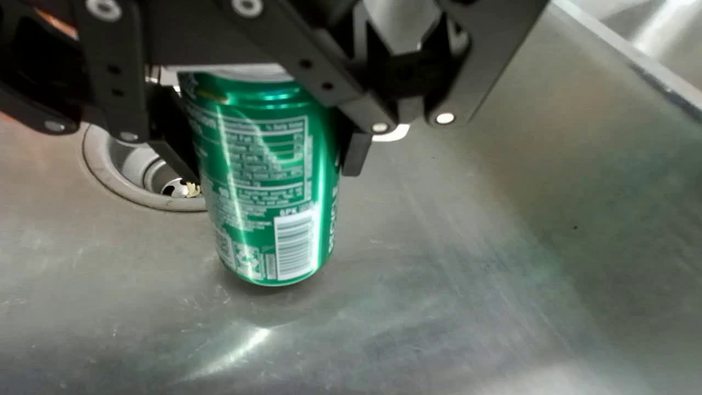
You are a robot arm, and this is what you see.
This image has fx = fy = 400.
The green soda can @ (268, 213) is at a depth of 146 mm.
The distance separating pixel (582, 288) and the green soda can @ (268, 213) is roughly 148 mm.
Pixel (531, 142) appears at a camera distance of 211 mm.
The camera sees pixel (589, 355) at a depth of 178 mm.
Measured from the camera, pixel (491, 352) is 197 mm away.
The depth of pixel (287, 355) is 171 mm.
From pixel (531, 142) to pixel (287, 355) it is 160 mm.
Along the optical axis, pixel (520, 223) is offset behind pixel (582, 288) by 33 mm.
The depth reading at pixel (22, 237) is 174 mm.
